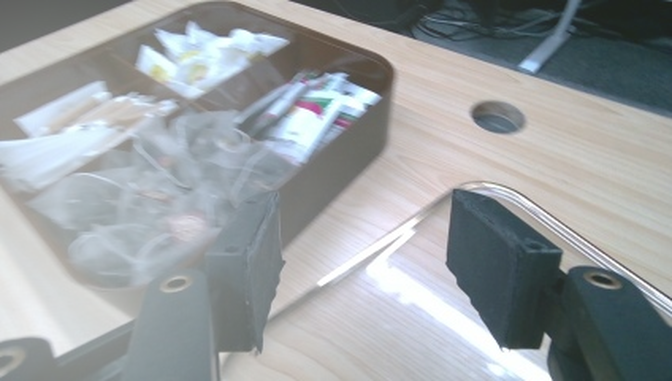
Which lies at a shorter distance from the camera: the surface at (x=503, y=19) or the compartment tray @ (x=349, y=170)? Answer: compartment tray @ (x=349, y=170)
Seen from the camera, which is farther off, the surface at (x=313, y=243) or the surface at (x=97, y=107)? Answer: surface at (x=97, y=107)
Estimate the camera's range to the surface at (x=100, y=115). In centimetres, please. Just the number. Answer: 28.8
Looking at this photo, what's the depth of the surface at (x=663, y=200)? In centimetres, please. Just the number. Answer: 25.8
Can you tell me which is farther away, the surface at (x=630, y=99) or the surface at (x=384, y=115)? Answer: surface at (x=630, y=99)
